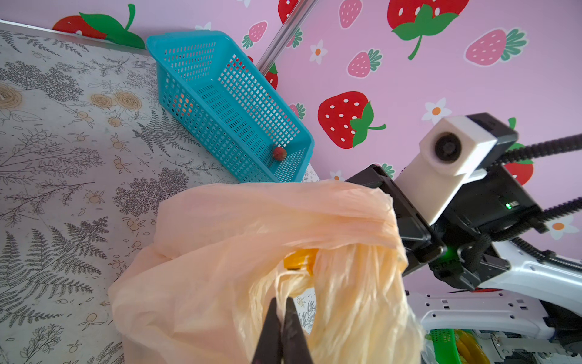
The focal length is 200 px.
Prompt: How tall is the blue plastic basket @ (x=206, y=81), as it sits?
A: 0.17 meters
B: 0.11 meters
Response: B

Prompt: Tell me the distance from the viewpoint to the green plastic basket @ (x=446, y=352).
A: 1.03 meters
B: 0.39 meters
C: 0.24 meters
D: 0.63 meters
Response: D

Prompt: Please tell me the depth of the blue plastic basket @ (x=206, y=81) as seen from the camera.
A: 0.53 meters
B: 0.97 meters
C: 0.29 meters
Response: A

